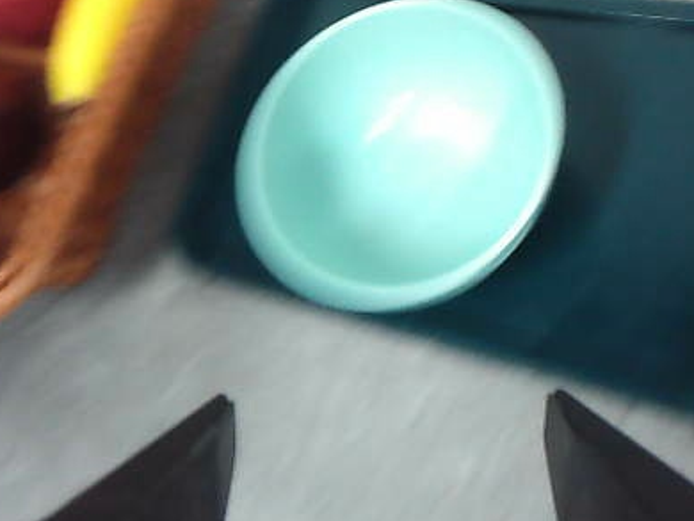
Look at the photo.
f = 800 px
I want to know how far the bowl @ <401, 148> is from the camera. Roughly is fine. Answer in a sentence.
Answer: The bowl @ <401, 148> sits about 14 inches away.
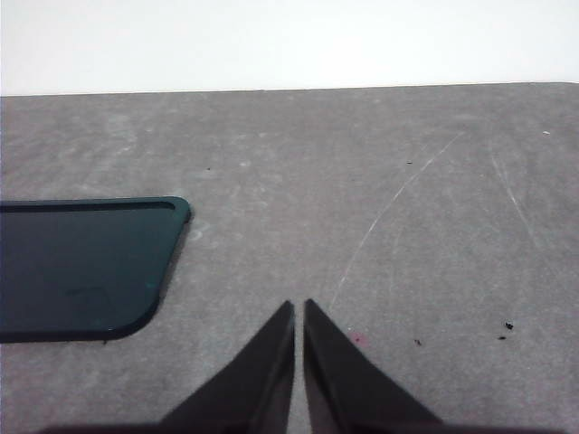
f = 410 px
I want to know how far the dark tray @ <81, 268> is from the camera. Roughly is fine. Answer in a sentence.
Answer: The dark tray @ <81, 268> sits about 12 inches away.
